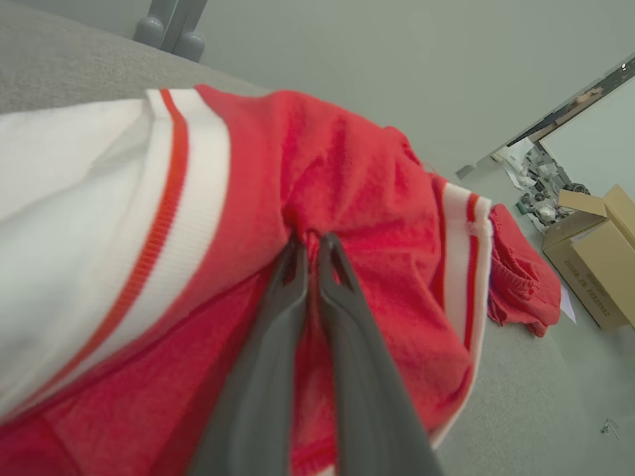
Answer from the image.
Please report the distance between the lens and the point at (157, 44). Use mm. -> 504 millimetres
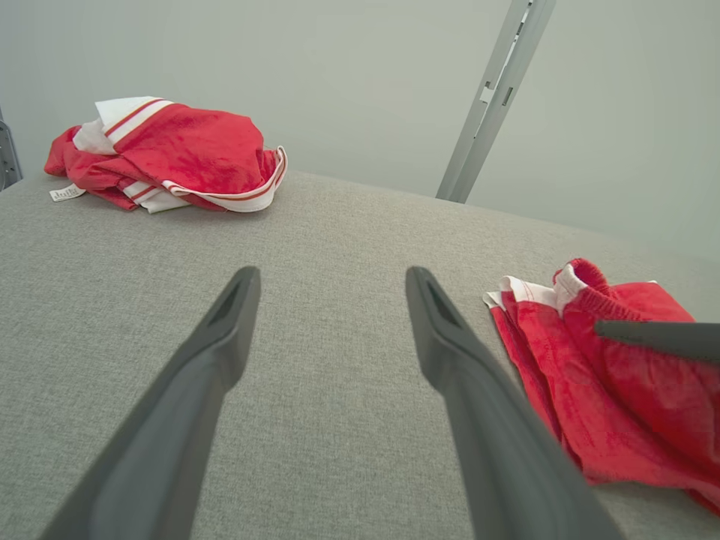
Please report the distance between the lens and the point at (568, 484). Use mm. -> 57 millimetres
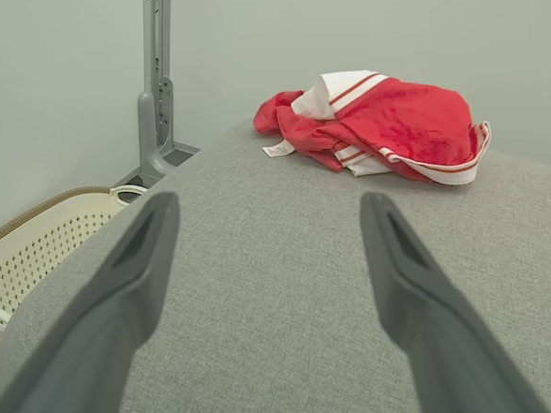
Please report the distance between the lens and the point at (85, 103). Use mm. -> 740 millimetres
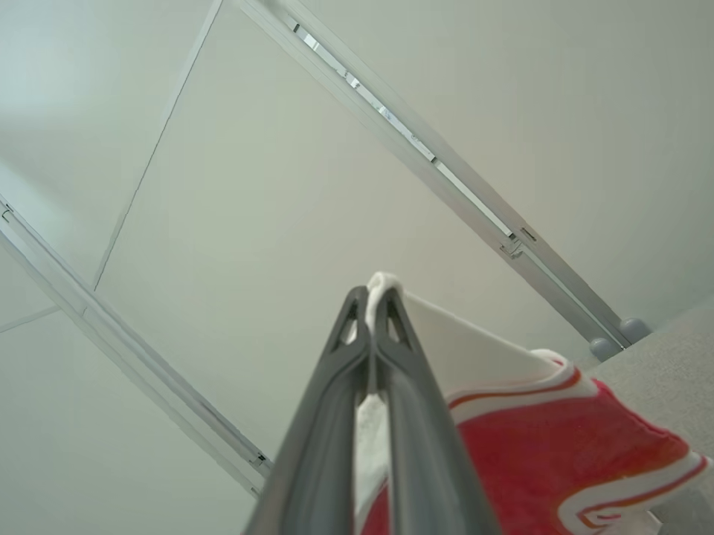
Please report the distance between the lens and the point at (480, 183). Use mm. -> 696 millimetres
